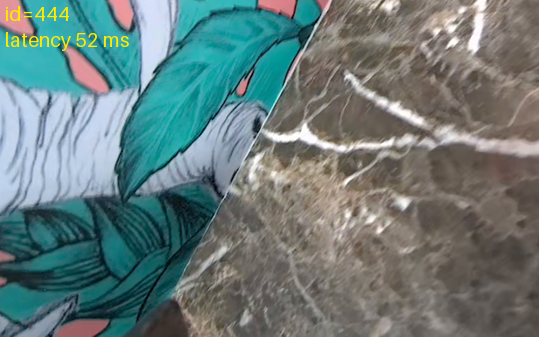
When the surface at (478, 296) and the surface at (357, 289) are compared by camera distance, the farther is the surface at (357, 289).
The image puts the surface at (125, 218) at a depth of 13.3 inches.
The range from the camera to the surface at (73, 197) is 12.3 inches.
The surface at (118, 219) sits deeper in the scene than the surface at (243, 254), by 2.3 inches.
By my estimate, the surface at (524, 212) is 6.6 inches from the camera.
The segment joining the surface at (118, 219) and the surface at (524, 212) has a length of 10.4 inches.
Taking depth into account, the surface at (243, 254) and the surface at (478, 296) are 5.7 inches apart.
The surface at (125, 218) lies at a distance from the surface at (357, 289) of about 7.3 inches.
